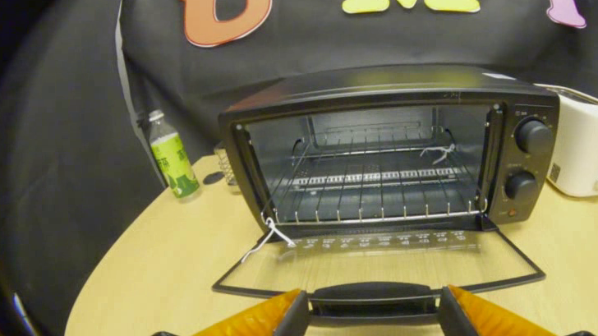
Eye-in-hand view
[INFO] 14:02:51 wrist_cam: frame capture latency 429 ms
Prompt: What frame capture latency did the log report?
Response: 429 ms

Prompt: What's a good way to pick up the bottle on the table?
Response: Grip it gently around the middle and keep it upright as you lift.

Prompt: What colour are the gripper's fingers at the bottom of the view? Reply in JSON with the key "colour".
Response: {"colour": "orange"}

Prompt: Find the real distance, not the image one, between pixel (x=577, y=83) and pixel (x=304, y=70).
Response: 78.5 centimeters.

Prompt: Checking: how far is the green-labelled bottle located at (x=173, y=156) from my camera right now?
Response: 46.6 centimeters.

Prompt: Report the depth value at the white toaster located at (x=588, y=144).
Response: 18.5 centimeters.

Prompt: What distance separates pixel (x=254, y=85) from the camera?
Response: 65.5 centimeters.

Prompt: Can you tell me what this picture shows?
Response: A toaster oven with its door hanging open sits on a table in front of a dark cloth, with a bottle off to the left.

